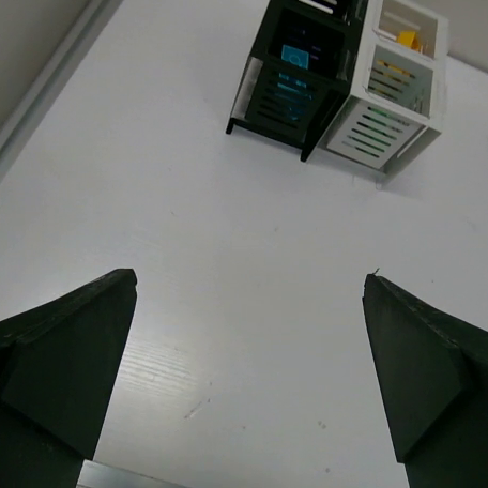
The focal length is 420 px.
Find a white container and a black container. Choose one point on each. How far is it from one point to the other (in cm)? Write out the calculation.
White container: pixel (391, 116), depth ≈ 43.9 cm
Black container: pixel (293, 89), depth ≈ 44.4 cm
Gap in the image plane ≈ 10.6 cm
Depth gap = 44.4 − 43.9 = 0.5 cm
Distance = √(gap in the image plane² + depth gap²) = √(10.6² + 0.5²) = 10.6 cm
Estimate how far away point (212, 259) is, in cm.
45.2
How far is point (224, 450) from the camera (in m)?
0.383
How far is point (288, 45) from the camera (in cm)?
48.2
